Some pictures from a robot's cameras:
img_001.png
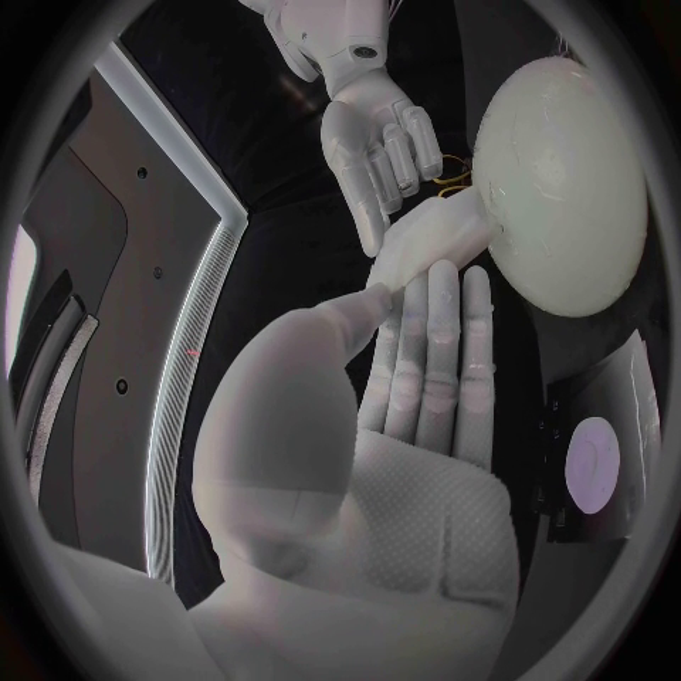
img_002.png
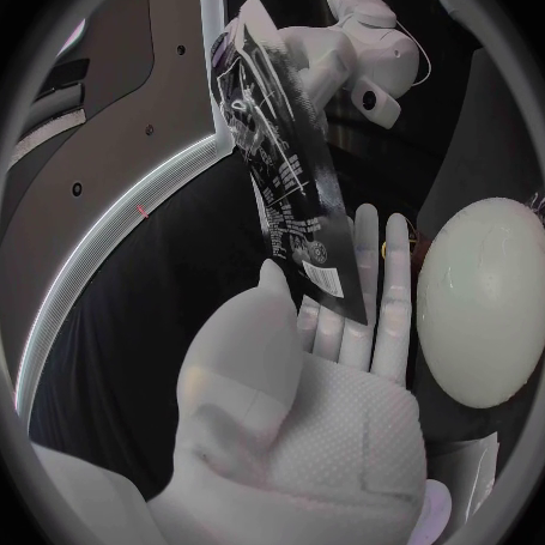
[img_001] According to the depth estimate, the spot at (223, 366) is 105.3 cm from the camera.
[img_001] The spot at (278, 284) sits 102.9 cm from the camera.
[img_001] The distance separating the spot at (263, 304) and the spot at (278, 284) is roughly 13.0 cm.
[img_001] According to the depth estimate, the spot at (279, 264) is 107.4 cm from the camera.
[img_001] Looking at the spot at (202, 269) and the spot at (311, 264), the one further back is the spot at (202, 269).
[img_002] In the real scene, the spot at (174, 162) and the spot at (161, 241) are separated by 58.5 cm, point to point.
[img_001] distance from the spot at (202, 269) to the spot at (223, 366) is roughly 63.4 cm
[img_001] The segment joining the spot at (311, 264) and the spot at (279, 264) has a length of 24.2 cm.
